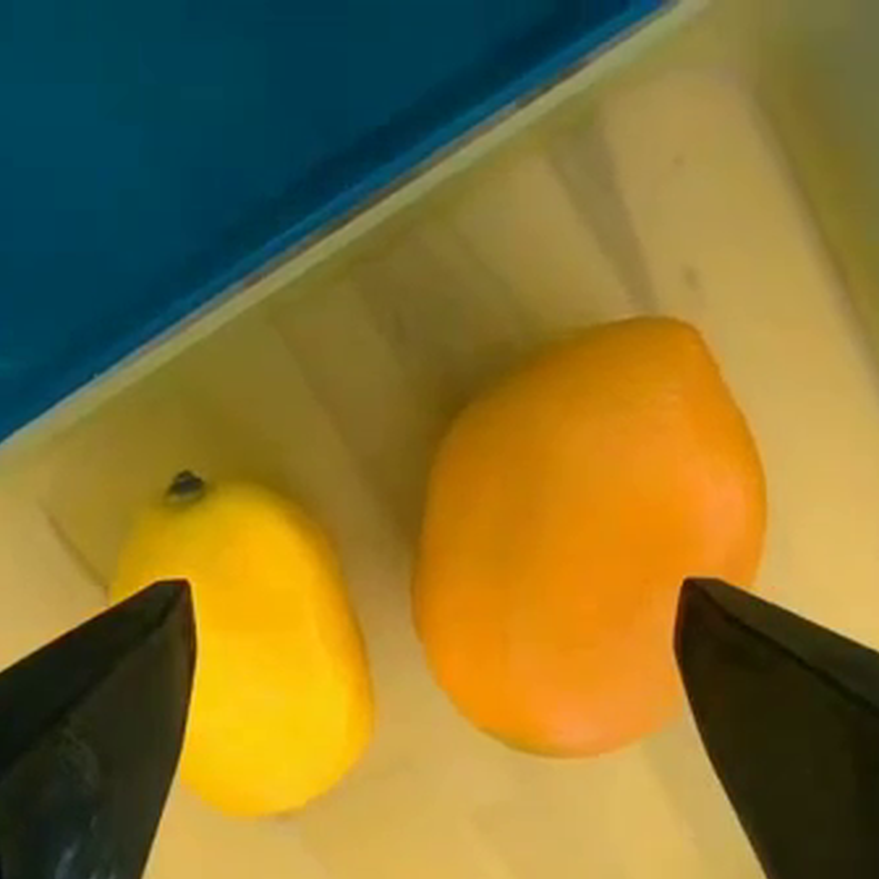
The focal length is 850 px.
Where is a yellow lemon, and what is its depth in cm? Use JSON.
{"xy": [247, 637], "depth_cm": 14.2}
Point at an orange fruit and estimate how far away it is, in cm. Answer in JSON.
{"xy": [584, 532], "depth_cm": 12.4}
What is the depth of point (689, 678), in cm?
10.4
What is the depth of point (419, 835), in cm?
20.8
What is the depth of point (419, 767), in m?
0.20
